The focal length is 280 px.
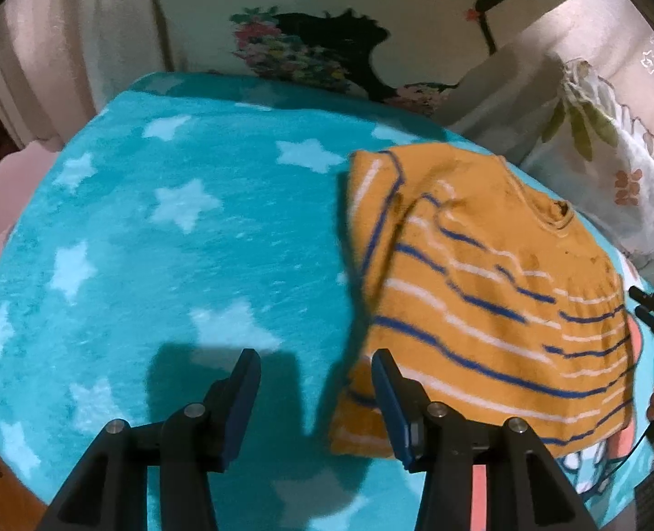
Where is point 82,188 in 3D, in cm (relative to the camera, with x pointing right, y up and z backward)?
(-22.8, 7.7, -18.2)

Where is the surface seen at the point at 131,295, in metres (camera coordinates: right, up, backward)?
(-0.133, -0.019, -0.157)

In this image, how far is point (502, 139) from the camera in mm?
327

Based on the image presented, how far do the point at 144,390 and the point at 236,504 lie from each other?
3.58 inches

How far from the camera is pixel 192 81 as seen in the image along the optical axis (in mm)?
271

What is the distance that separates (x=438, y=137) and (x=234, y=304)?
28.5cm

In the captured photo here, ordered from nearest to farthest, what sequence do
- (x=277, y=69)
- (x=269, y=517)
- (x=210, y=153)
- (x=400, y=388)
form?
(x=400, y=388), (x=269, y=517), (x=210, y=153), (x=277, y=69)

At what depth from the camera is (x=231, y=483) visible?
120 mm

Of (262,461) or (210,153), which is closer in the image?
(262,461)

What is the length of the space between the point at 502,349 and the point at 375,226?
0.383 feet

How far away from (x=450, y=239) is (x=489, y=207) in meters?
0.094

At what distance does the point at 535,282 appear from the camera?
182 millimetres

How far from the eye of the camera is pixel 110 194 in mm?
186

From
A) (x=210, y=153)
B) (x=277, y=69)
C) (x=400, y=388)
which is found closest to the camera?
(x=400, y=388)

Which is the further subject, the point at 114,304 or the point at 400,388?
the point at 114,304

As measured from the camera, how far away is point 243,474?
0.408 ft

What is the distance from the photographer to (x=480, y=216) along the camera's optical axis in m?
0.213

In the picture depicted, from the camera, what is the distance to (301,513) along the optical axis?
118 mm

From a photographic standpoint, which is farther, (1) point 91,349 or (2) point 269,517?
(1) point 91,349

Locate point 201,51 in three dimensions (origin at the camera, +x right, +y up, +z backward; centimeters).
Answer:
(-14.2, 25.4, -23.3)

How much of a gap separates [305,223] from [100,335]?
0.559 feet

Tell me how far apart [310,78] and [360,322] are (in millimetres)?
254

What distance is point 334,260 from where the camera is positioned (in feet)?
0.641
